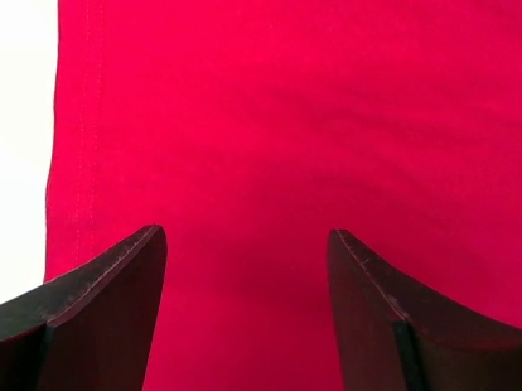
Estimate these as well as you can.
Operator: The red cloth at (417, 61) sits on which side of the fingers, left or right? Format: JSON
Robot: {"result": "right"}
Operator: Depth estimate for the red cloth, please. (in centimetres) A rough figure will do. Format: JSON
Robot: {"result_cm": 21}
